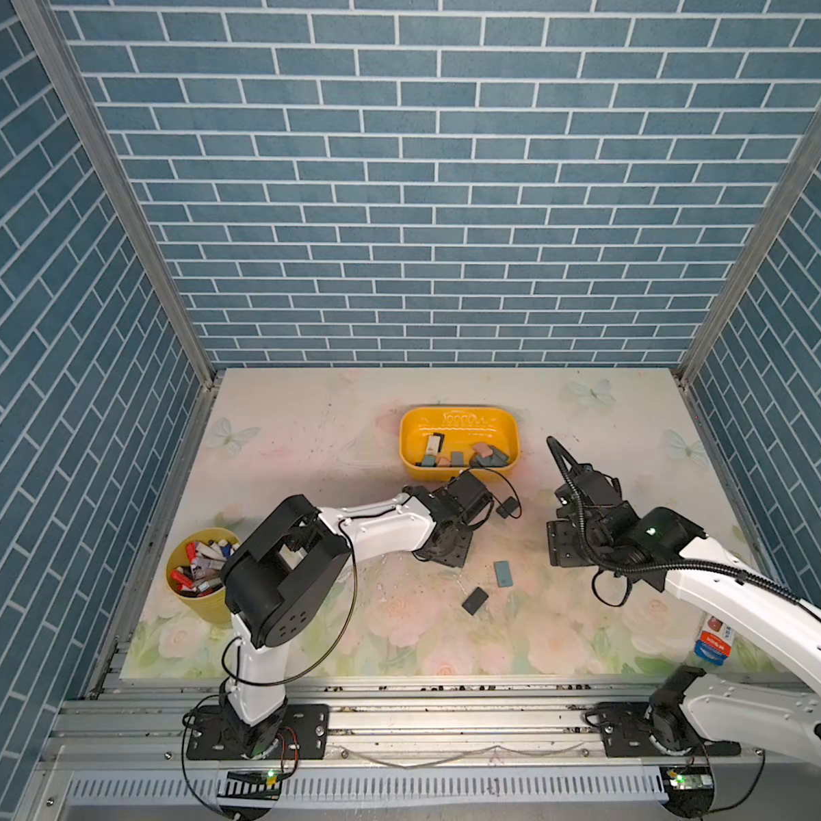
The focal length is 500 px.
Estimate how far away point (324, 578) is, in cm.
48.7
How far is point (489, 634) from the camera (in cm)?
84.5
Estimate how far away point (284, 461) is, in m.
1.069
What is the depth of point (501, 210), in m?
0.945
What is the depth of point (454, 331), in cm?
117.3
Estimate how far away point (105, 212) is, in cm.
88.6
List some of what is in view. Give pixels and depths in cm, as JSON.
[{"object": "black eraser", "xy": [510, 504], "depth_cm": 99.3}, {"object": "black eraser", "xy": [477, 598], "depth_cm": 88.3}, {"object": "teal eraser", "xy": [504, 579], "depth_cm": 90.1}, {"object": "yellow cup of pens", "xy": [196, 575], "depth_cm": 78.1}, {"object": "yellow plastic storage box", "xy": [464, 427], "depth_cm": 112.4}]
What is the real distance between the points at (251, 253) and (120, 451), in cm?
45.5
